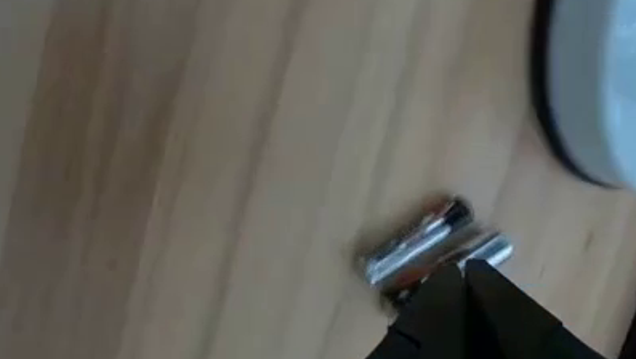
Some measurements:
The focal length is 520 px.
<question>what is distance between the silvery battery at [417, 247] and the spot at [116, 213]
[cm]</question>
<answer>9.0 centimetres</answer>
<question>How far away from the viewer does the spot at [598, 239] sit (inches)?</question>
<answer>8.8 inches</answer>
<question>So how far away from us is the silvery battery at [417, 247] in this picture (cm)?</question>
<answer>17.1 centimetres</answer>
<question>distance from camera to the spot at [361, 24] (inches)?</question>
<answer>5.8 inches</answer>
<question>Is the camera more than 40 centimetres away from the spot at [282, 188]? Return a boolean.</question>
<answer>false</answer>
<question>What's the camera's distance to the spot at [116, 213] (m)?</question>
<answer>0.134 metres</answer>
